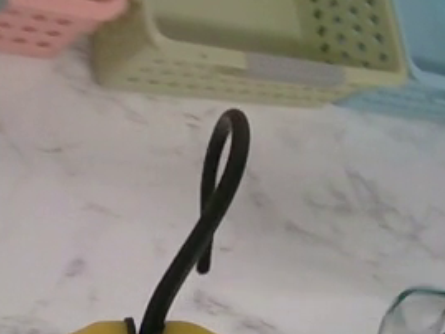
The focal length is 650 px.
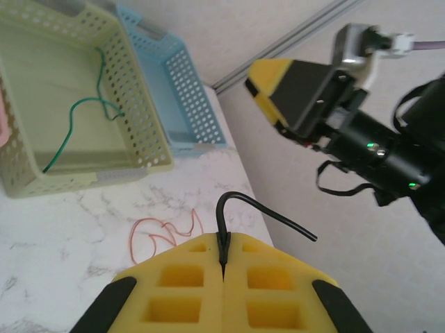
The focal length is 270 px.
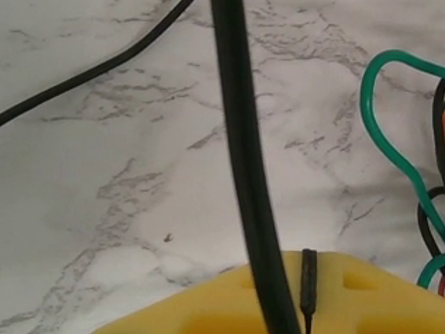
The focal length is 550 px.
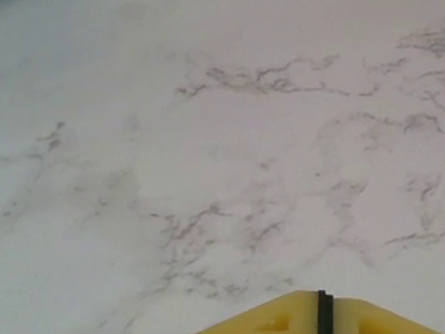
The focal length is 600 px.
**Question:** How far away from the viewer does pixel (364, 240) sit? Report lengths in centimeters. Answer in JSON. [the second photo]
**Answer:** {"estimate_cm": 73.3}

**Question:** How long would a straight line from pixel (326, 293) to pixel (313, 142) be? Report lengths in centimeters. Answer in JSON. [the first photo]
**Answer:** {"estimate_cm": 11.5}

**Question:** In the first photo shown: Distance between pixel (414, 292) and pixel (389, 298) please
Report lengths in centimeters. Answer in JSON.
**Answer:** {"estimate_cm": 2.9}

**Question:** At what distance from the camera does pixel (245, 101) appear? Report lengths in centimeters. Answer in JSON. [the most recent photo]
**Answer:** {"estimate_cm": 34.5}

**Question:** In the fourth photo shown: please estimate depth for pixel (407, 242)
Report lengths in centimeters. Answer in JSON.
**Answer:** {"estimate_cm": 33.9}

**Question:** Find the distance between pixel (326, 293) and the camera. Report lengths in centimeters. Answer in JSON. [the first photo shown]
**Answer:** {"estimate_cm": 47.2}

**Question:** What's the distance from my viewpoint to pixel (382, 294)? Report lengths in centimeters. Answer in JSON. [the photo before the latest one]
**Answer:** {"estimate_cm": 7.6}

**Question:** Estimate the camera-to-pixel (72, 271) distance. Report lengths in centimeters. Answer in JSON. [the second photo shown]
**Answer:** {"estimate_cm": 32.3}

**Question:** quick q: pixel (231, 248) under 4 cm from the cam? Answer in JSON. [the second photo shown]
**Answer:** {"estimate": false}

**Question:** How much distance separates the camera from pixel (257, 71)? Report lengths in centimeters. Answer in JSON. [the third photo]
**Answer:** {"estimate_cm": 16.1}

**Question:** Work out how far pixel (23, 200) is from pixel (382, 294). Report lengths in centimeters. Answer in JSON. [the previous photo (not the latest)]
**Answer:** {"estimate_cm": 10.8}

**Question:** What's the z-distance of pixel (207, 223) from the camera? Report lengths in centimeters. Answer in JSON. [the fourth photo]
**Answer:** {"estimate_cm": 33.0}

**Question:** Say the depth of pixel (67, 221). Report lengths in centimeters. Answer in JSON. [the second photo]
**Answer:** {"estimate_cm": 34.3}

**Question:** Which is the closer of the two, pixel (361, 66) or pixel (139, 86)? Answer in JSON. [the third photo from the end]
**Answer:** {"estimate": "pixel (361, 66)"}

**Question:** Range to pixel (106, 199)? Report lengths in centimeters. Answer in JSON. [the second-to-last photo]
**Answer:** {"estimate_cm": 15.7}

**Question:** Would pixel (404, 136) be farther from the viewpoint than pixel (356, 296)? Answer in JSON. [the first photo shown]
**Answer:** {"estimate": true}

